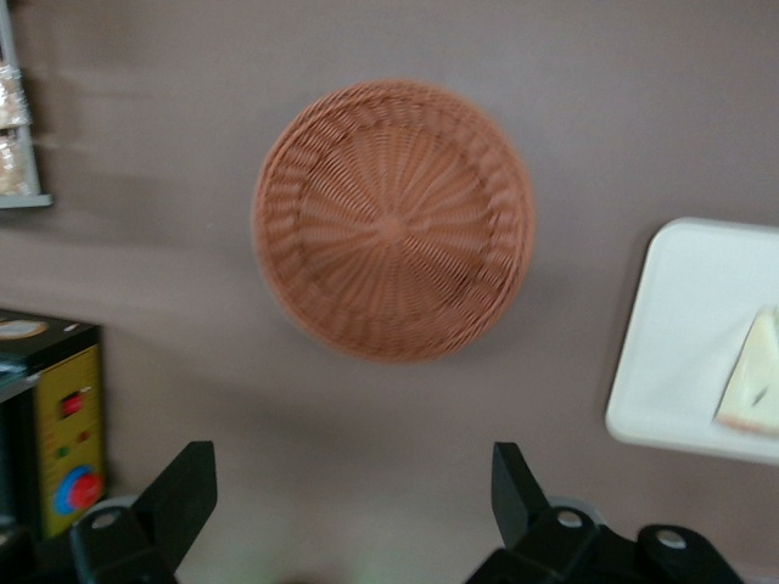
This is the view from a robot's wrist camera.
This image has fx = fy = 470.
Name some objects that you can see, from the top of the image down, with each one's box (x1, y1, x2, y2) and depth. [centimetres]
gray rack: [0, 0, 52, 209]; 52.9 cm
brown wicker basket: [253, 80, 534, 361]; 53.1 cm
white rectangular tray: [606, 219, 779, 465]; 52.4 cm
black and yellow machine: [0, 310, 106, 539]; 55.4 cm

